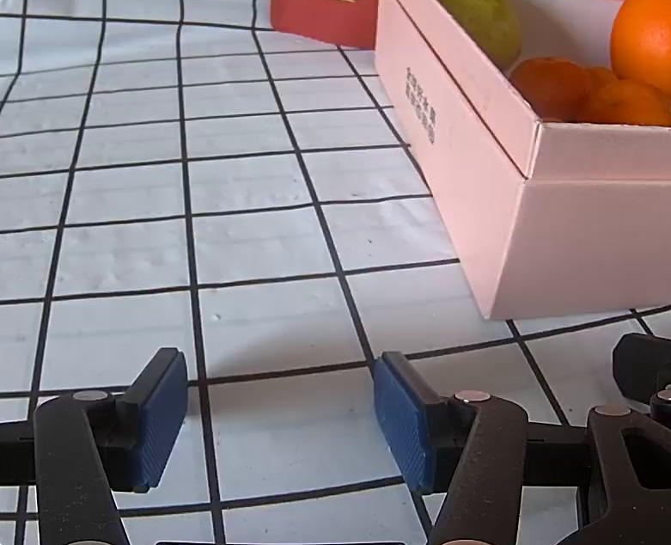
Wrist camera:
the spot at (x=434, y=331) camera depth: 19.5 centimetres.
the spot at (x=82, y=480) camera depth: 7.4 centimetres.
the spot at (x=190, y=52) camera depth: 35.1 centimetres.
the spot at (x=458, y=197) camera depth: 21.8 centimetres.
